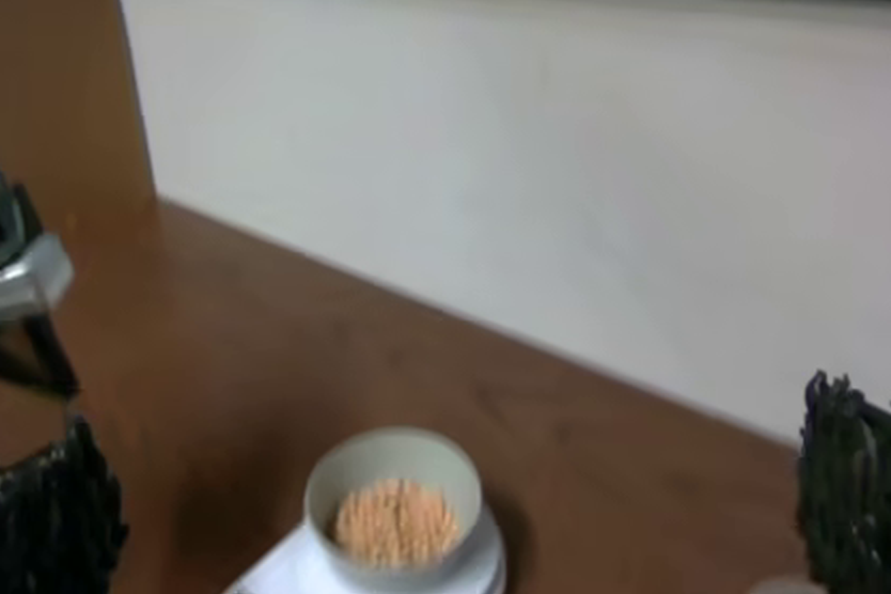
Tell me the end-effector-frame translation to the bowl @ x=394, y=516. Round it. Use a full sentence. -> In the end effector's own frame, reaching the bowl @ x=394, y=516 takes a move of 1 in left, 13 in down and 11 in forward.
